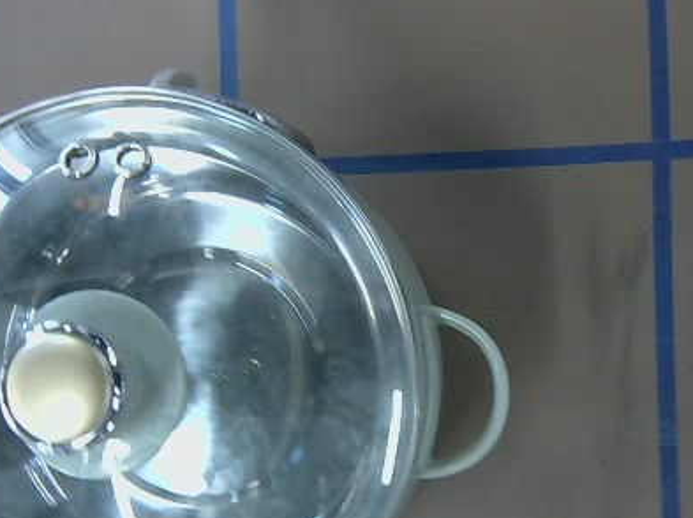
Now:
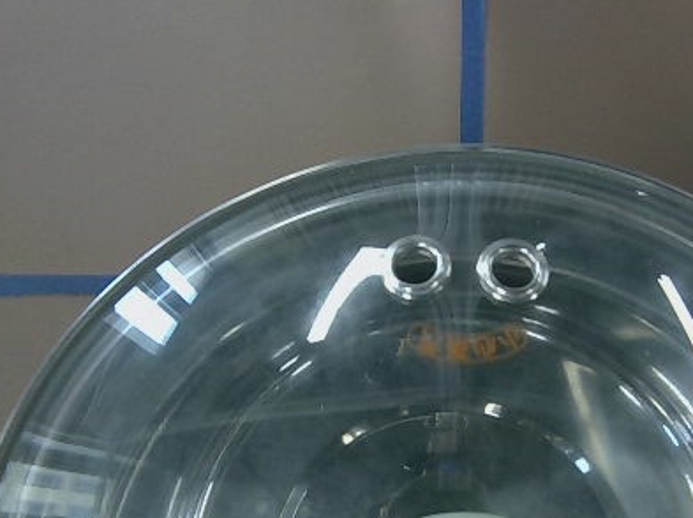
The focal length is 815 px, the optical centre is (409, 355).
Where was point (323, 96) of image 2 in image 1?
[117, 30]
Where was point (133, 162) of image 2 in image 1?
out of view
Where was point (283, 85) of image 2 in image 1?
[87, 24]
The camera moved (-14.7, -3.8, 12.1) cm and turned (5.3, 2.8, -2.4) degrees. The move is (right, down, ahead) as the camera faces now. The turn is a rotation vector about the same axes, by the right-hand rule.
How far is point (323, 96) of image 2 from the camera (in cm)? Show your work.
Same point in image 1: (117, 30)
Lens distortion: small
Without the rotation = (117, 30) rotated by (-5.3, -2.8, 2.4) degrees = (94, 97)
Disparity in x = 94 − 323 = -229 px
Pixels from centre = 94 − 409 = -315 px
Depth = (focal length × move right − pixels from centre × move ahead) ÷ disparity = (815 × (-14.7) − (-315) × 12.1) ÷ (-229) = (-11980.5 − (-3811.5)) ÷ (-229) = -8169 ÷ (-229) = 35.7 cm
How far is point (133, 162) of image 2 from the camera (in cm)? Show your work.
Same point in image 1: out of view, so can't triangulate
Depth ≈ 35.9 cm
